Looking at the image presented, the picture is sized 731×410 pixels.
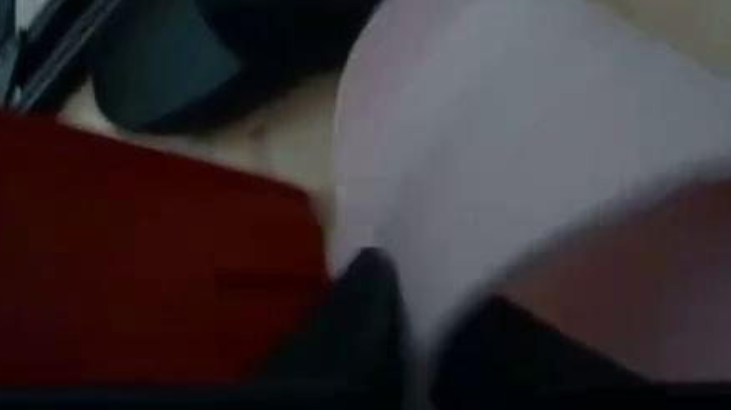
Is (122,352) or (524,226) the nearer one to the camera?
(524,226)

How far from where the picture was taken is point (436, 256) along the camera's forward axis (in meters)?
0.089

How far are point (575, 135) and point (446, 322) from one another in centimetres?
3.5

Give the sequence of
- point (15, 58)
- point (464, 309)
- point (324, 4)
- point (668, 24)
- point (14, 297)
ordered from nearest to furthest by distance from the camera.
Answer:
point (464, 309)
point (14, 297)
point (668, 24)
point (324, 4)
point (15, 58)

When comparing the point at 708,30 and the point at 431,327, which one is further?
the point at 708,30

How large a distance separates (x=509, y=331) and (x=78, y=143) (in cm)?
12.7

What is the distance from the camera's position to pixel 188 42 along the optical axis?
268 millimetres

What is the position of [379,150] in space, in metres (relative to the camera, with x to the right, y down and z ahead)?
(0.003, -0.013, 0.126)

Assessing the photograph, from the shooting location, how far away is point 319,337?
2.68 inches

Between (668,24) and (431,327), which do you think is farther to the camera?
(668,24)

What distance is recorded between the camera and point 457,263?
0.085 m

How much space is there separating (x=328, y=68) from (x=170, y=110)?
0.094 metres

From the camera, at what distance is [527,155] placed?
86 millimetres

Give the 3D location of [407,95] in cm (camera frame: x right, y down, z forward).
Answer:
(1.0, -2.5, 12.4)

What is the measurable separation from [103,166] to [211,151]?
0.400 feet

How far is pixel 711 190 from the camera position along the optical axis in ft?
0.418

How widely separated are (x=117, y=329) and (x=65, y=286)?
1.7cm

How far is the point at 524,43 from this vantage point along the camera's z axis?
0.101 meters

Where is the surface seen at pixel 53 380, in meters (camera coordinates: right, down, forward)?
(-0.067, 0.038, 0.115)

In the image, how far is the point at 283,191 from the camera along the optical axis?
21.2 centimetres

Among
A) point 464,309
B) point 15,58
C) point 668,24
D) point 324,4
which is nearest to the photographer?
point 464,309

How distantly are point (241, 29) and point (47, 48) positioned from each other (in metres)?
0.282

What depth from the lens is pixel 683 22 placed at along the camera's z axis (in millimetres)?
141
